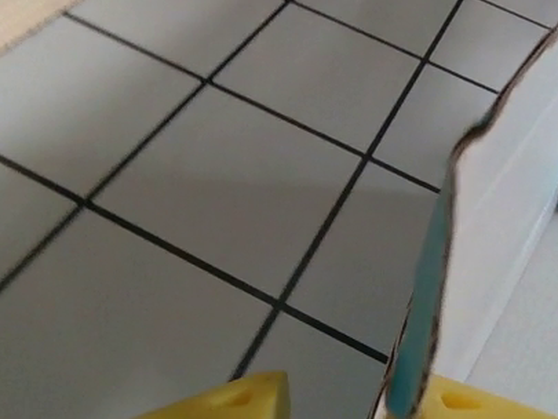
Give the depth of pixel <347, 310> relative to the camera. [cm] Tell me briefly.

About 23.7 centimeters.

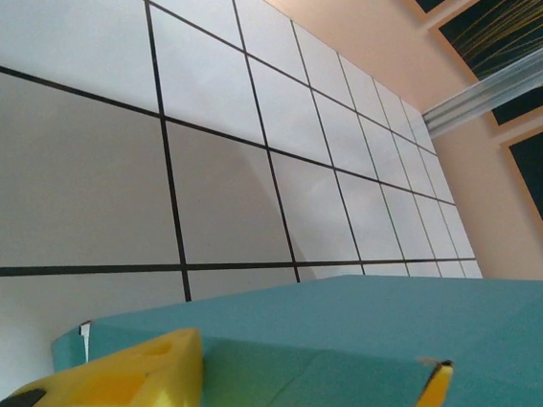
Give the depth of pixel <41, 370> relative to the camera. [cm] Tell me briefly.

About 14.7 centimeters.

